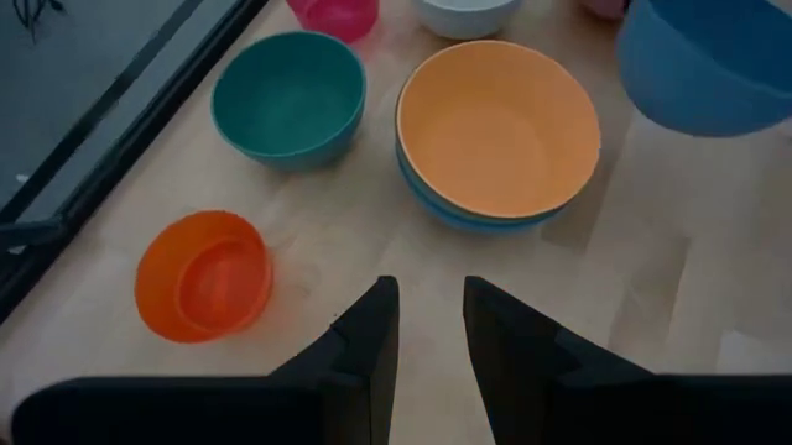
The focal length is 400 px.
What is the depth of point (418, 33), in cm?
48.8
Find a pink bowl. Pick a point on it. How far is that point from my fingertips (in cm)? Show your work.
Where the fingertips would meet: pixel (436, 296), depth ~ 11.0 cm
Pink bowl: pixel (342, 19), depth ~ 49.2 cm
Forward = object depth - fingertip depth = 49.2 - 11.0 = 38.2 cm
Right of the fingertips ~ -8.0 cm
Down from the fingertips ~ -27.5 cm
Straight-line distance = sqrt(forward**2 + right**2 + down**2) = sqrt(38.2**2 + (-8.0)**2 + (-27.5)**2) = 47.7 cm
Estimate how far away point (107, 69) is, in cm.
143.2
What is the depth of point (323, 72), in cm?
42.4
